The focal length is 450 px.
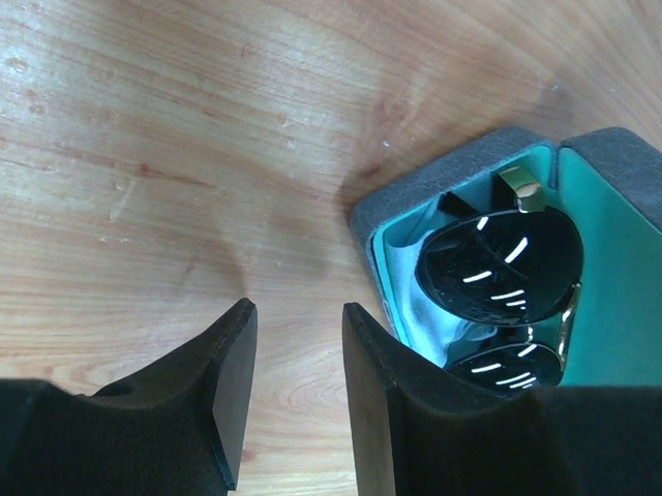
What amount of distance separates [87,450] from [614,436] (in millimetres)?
42

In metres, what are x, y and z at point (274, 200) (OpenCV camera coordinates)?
(-0.017, -0.014, 0.135)

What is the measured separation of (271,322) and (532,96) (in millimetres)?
117

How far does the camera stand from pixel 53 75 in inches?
3.70

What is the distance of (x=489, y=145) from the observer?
0.468 ft

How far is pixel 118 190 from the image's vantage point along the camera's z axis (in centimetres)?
11.5

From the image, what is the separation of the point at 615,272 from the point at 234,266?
113 mm

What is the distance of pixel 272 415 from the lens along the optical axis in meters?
0.203

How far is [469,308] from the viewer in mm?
154

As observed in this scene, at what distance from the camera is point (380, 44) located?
0.118 meters

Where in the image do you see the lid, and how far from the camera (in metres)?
[640, 269], 0.121 metres

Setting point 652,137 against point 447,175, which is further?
point 652,137

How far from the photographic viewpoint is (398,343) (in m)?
0.104

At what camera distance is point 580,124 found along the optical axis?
0.530 ft

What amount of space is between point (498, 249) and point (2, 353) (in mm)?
160

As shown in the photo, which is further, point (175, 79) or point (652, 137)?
point (652, 137)

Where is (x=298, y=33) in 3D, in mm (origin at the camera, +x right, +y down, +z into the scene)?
(-8, -52, 108)

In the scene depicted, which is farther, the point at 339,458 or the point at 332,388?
the point at 339,458
